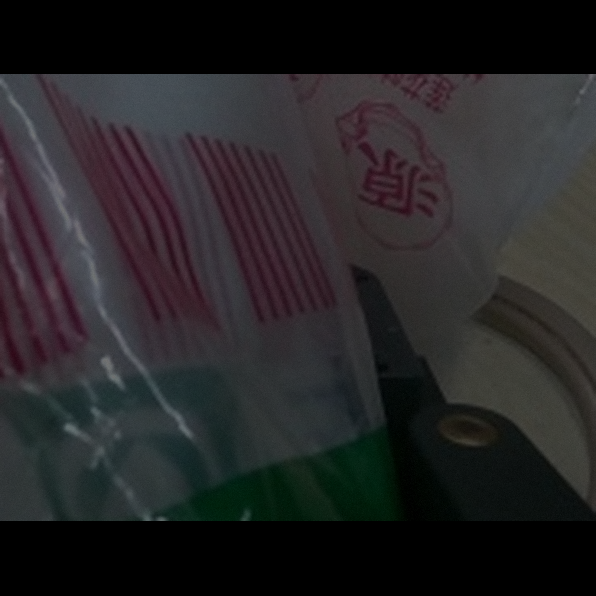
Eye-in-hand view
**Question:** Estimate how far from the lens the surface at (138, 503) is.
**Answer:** 6.2 centimeters

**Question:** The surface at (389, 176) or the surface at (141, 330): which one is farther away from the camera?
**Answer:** The surface at (389, 176)

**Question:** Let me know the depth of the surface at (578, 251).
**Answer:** 26.9 centimeters

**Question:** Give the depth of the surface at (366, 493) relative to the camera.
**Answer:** 7.1 centimeters

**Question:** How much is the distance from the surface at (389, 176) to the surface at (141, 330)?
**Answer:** 6.6 centimeters

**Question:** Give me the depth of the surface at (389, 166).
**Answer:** 12.1 centimeters

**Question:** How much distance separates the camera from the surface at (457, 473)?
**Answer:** 6.9 centimeters

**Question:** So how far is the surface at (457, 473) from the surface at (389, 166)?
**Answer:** 6.5 centimeters

